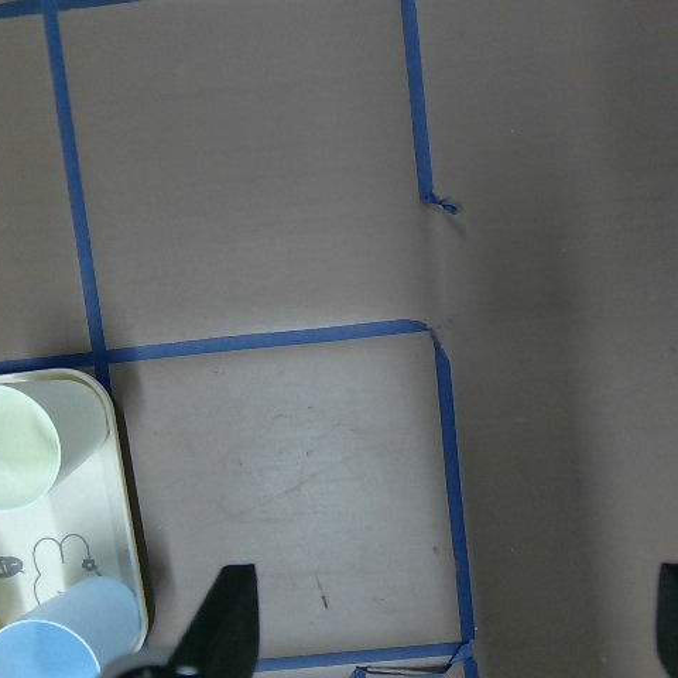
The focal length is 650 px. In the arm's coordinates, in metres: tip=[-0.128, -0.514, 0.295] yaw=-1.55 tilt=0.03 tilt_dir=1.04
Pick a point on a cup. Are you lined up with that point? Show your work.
Cup: at (28, 431)
Where the gripper would land: (440, 384)
Offset right in the picture ≈ -0.292 m
Offset up in the picture ≈ -0.032 m
Picture right, in the arm's axes = (cos(yaw), sin(yaw)) = (cos(-1.55), sin(-1.55)) = (0.021, -1.000)
Picture up, in the arm's axes = (-sin(yaw), cos(yaw)) = (1.000, 0.021)
Move = offset right · picture right + offset up · picture up = -0.292 · (0.021, -1.000) + (-0.032) · (1.000, 0.021) = (-0.038, 0.291) m
New position = tip + move = (-0.128, -0.514) + (-0.038, 0.291) = (-0.166, -0.223) m
Length of the move = √((-0.038)² + 0.291²) = 0.293 m
Lined up (within 0.02 m)? 0.293 ≥ 0.02, so no
